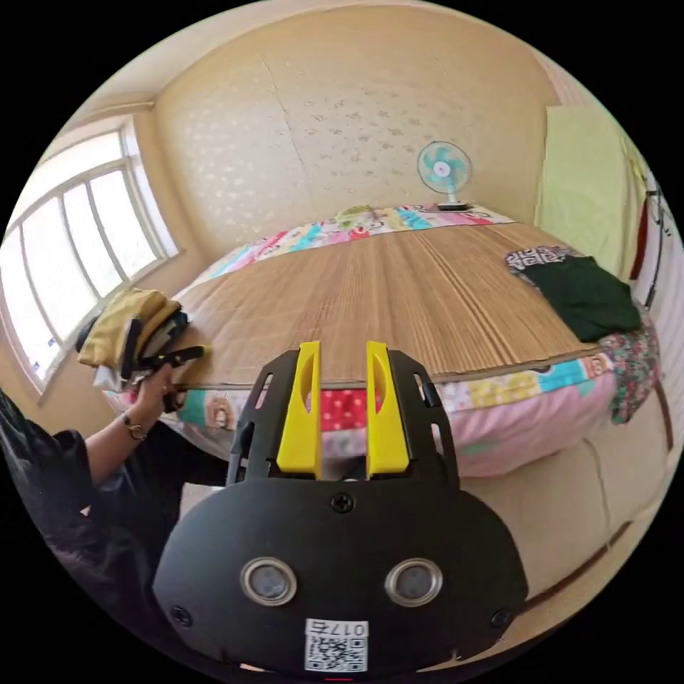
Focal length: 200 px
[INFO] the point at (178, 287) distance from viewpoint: 1635 millimetres.
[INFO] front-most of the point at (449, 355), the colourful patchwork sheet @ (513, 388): The colourful patchwork sheet @ (513, 388).
